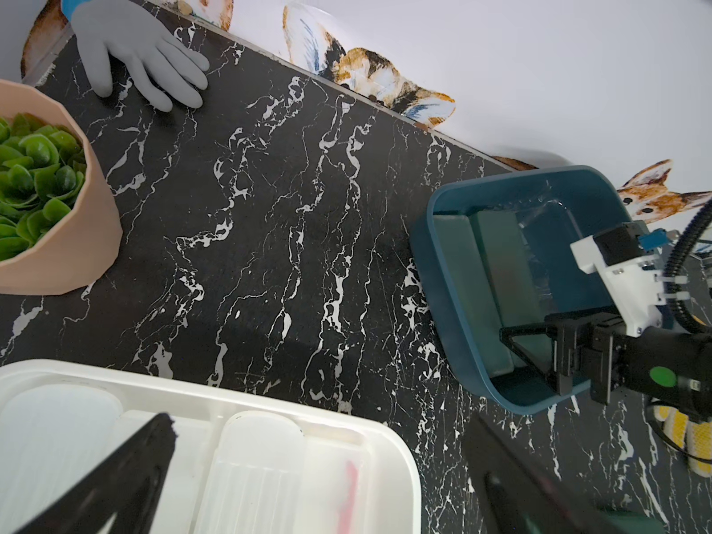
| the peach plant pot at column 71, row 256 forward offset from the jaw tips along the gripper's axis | 5.5 inches |
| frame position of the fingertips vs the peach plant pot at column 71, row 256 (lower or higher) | lower |
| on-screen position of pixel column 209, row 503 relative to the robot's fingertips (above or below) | below |
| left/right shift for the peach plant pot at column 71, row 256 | 7.5 inches left |
